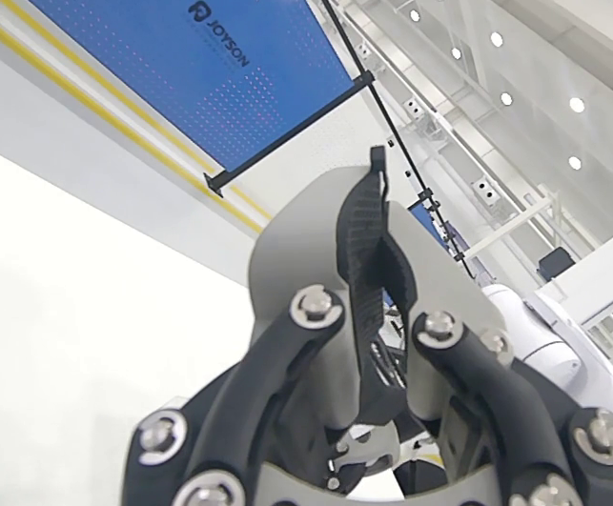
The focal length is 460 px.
Q1. is point (x=212, y=26) behind point (x=555, y=151) depth-wise
Reply YES or NO.
A1. NO.

Q2. Point (x=10, y=467) and point (x=212, y=26): distance? In feet, please.
A2. 6.9

Q3. How far away from the viewer does point (x=392, y=95) sit? In feet, please.
A3. 19.0

Q4. From this vantage point, how far off is point (x=10, y=467)? In feet, please.
A4. 0.9

Q5. Which is the closer of the two, point (x=294, y=138) or point (x=59, y=295)?
A5. point (x=59, y=295)

